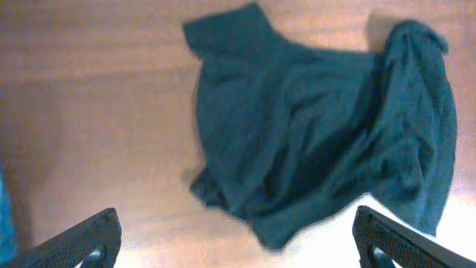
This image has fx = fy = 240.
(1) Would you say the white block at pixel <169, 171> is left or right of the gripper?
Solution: I don't see a white block.
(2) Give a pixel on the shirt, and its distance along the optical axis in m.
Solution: <320, 126>, 0.399 m
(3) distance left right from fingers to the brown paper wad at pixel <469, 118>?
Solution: This photo doesn't show any brown paper wad.
